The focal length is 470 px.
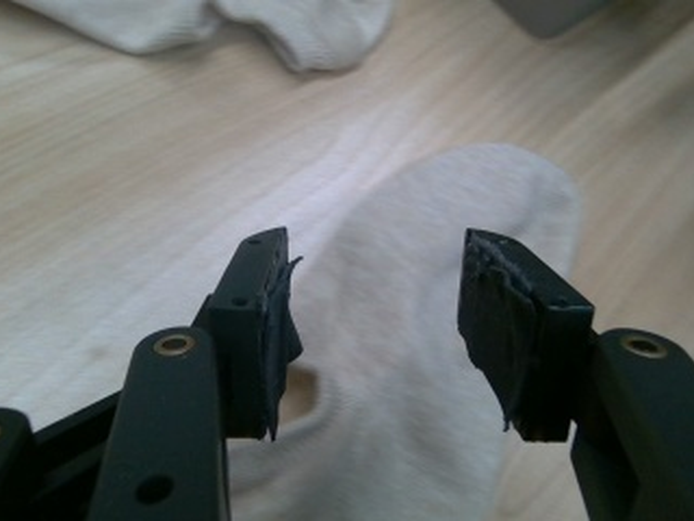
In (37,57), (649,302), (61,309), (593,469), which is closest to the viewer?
(593,469)

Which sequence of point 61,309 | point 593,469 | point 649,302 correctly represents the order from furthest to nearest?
point 649,302 > point 61,309 > point 593,469

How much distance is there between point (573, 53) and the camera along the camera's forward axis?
0.230 m

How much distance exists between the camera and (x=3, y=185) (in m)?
0.140

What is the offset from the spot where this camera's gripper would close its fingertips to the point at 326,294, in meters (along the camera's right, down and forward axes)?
(-0.013, 0.009, 0.043)

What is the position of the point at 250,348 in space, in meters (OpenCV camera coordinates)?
(-0.016, 0.014, 0.075)

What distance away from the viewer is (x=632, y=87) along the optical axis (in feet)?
0.762

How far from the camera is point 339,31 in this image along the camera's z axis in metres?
0.188

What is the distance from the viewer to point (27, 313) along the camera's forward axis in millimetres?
130

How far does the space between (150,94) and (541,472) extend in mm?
184

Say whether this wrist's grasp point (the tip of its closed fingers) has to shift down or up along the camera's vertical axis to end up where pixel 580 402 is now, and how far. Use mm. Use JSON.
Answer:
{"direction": "down", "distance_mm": 21}

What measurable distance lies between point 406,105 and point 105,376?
147 millimetres

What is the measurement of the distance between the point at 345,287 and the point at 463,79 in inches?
4.40

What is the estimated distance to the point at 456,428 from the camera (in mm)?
152

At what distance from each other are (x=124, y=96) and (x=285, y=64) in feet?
0.201

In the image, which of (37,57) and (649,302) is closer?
(37,57)

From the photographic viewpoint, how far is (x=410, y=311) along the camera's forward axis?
0.161 meters

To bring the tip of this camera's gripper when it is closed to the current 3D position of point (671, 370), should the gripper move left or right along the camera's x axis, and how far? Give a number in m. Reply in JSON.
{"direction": "right", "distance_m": 0.039}

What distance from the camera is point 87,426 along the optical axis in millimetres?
67

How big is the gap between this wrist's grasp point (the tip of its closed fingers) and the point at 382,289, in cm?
5.0

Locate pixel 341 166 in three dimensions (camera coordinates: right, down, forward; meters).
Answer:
(-0.002, -0.035, 0.174)

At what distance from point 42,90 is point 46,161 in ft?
0.092

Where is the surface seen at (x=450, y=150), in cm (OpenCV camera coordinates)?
(4.1, -4.4, 19.0)

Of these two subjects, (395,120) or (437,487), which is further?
(395,120)

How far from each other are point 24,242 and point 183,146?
57mm

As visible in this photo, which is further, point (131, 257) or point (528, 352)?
point (131, 257)

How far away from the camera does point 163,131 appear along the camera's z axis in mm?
160
